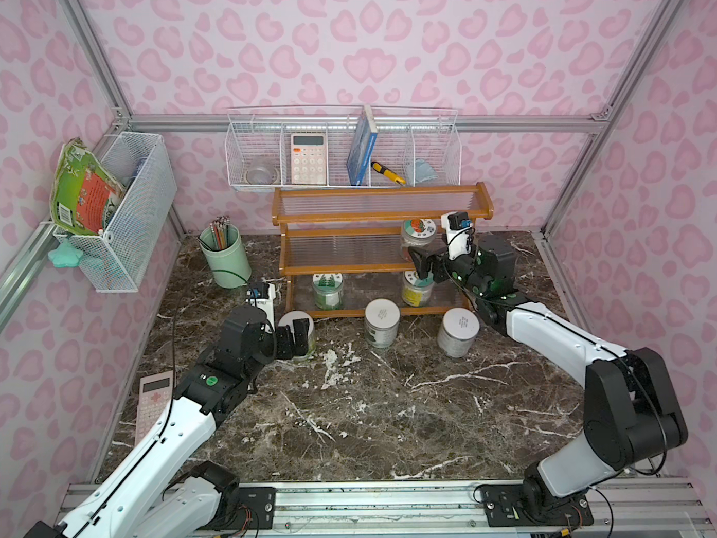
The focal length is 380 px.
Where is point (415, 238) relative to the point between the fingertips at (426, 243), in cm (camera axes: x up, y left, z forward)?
1.0, 2.1, 1.5
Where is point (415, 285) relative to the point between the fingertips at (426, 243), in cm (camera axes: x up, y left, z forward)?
-10.2, 0.6, 9.6
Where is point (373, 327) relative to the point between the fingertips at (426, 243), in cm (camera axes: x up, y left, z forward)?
-19.8, 11.7, 3.4
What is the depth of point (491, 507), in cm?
74.2
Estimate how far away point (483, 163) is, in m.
1.086
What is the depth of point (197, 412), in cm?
51.1
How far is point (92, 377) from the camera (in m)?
0.860
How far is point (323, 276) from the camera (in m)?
0.989
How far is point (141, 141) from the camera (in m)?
1.003
